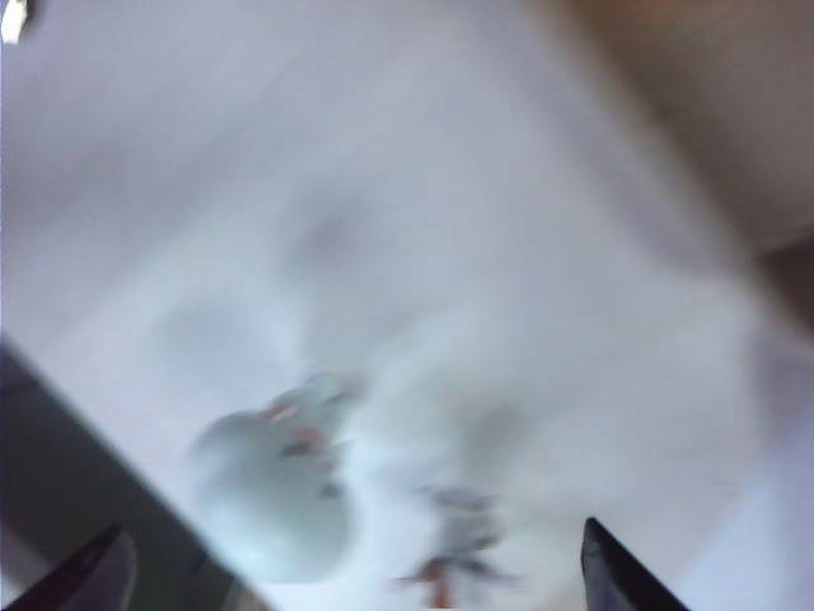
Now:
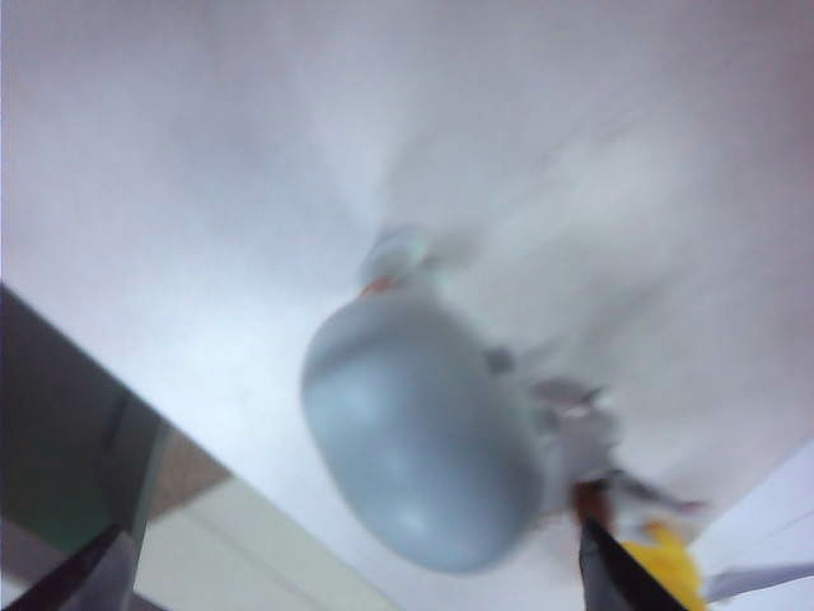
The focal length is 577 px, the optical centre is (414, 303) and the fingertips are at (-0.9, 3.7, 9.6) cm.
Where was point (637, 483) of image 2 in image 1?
[476, 560]
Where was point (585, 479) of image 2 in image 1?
[438, 556]
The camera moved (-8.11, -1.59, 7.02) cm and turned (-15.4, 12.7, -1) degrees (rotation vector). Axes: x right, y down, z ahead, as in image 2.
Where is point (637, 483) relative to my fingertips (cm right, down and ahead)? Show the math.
Match in image 1: (476, 560)
Lens distortion: small
Without the rotation = (476, 560) rotated by (15.4, -12.7, 1) degrees = (344, 390)
Shift in x = 344 − 637 = -293 px
Pixels from centre = 344 − 414 = -70 px
Depth = (focal length × move right − pixels from centre × move ahead) / shift = (577 × (-8.11) − (-70) × 7.02) / (-293) = (-4679.47 − (-491.4)) / (-293) = -4188.07 / (-293) = 14.3 cm
Right of the camera = (x − centre x) × depth / focal length = (637 − 414) × 14.3 / 577 = 5.5 cm
Down from the camera = (y − centre y) × depth / focal length = (483 − 303) × 14.3 / 577 = 4.5 cm
From the fingertips = (right, down, depth) − fingertips = (5.5, 4.5, 14.3) − (-0.9, 3.7, 9.6) = (6.4, 0.8, 4.7) cm
Between the fingers? no
